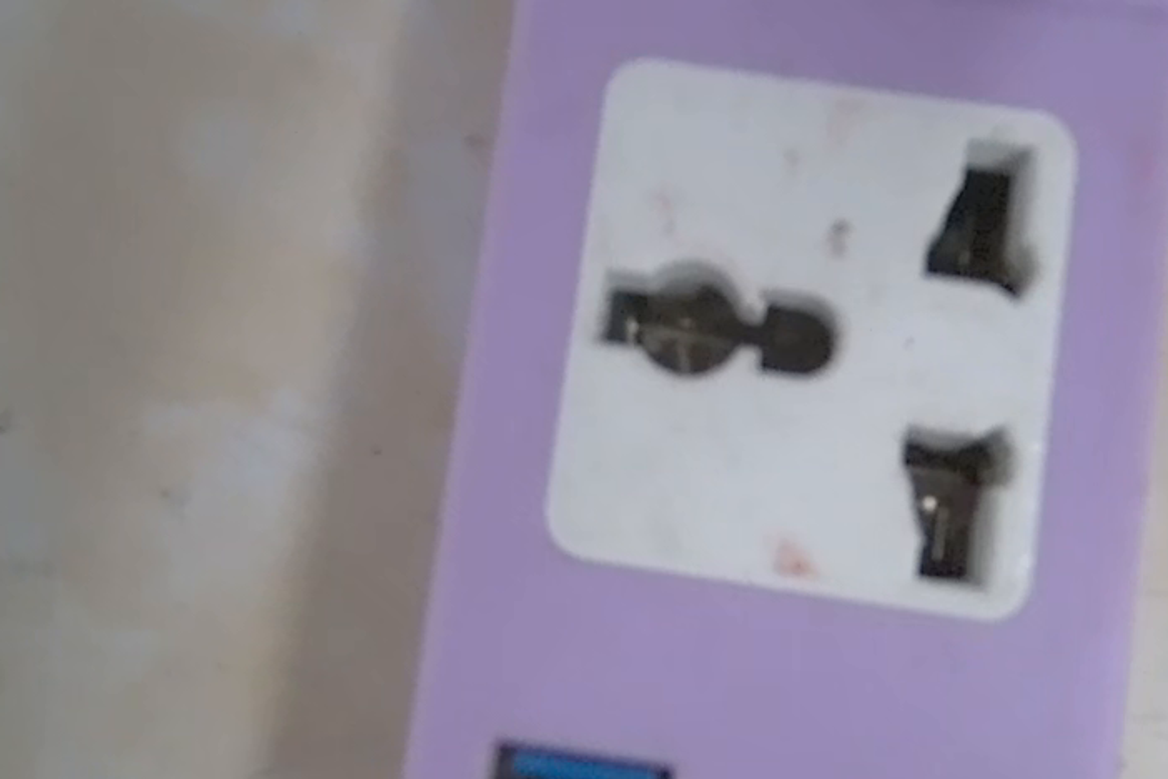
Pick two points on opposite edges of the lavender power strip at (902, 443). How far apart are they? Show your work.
Actual span: about 4.3 cm
Edges: (461, 397), (1146, 469)
Span in pixels = sqrt((1146 - 461)^2 + (469 - 397)^2) = 689 px
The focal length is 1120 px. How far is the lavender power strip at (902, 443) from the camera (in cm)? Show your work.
Depth = focal length * actual span / span in pixels = 1120 * 4.3 / 689 = 7.0 cm
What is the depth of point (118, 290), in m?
0.100
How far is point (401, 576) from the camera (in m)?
0.098
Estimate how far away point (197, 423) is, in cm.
9.9
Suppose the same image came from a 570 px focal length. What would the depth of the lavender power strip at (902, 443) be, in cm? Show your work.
Depth = focal length * actual span / span in pixels = 570 * 4.3 / 689 = 3.6 cm
